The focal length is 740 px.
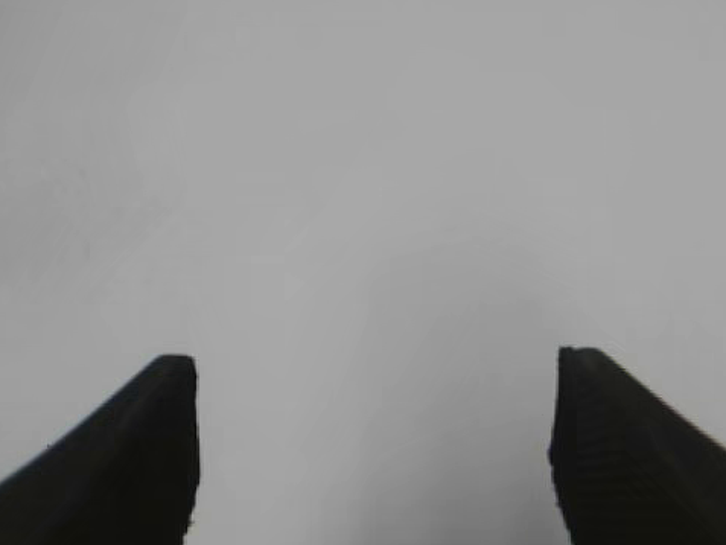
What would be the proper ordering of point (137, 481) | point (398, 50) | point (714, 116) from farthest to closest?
point (398, 50), point (714, 116), point (137, 481)

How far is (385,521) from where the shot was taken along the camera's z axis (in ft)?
1.107

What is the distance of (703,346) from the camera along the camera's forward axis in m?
0.376

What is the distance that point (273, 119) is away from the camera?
48.0cm

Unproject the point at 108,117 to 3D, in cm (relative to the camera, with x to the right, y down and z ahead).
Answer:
(-16.4, -10.0, 48.7)

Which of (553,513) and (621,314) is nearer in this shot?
(553,513)

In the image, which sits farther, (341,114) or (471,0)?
(471,0)

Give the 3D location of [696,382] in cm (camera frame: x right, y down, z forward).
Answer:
(16.3, 5.4, 36.5)

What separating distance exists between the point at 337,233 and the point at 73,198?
160mm

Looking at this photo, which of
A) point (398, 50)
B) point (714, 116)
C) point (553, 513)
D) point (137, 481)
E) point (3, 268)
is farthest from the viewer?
point (398, 50)

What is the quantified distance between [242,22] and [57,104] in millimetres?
140

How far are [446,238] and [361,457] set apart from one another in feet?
0.442

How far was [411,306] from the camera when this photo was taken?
398 millimetres

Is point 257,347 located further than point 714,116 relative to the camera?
No

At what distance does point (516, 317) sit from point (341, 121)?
176mm

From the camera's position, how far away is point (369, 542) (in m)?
0.333

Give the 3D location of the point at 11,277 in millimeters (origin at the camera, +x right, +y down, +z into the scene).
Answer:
(-193, 3, 420)

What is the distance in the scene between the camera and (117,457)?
0.292 feet

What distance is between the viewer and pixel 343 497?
0.344 meters

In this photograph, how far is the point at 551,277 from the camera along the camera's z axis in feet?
1.324

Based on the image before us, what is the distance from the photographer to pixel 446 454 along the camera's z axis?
0.352 meters

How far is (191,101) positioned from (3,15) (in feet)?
0.575

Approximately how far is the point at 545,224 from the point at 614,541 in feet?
1.116
